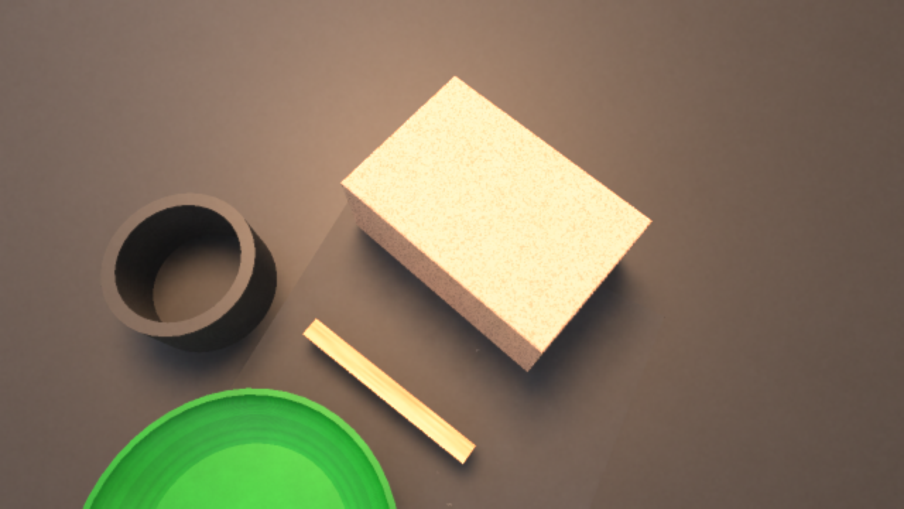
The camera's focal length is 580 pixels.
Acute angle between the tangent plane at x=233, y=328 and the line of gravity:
0 degrees
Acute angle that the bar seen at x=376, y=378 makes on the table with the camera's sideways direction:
37 degrees
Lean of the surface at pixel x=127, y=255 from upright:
0 degrees
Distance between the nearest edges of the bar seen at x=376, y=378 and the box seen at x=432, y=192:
5.8 centimetres
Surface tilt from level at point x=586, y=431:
0 degrees
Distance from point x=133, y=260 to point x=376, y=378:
17.4 centimetres
